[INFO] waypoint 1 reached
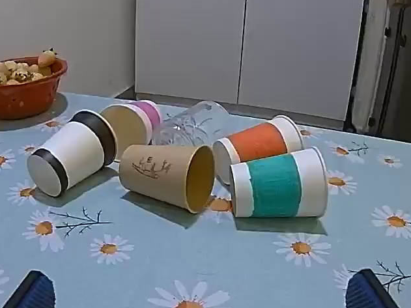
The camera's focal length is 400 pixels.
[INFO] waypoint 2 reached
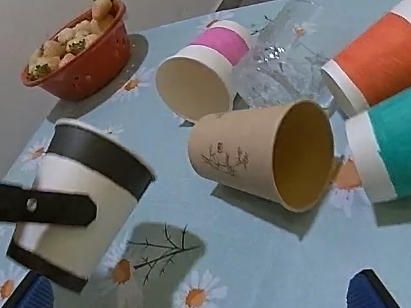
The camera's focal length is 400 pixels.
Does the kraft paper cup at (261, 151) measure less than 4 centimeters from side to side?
no
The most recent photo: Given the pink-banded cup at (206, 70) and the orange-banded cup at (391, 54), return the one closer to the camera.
the orange-banded cup
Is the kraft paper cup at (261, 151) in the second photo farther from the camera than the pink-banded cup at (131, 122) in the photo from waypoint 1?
no
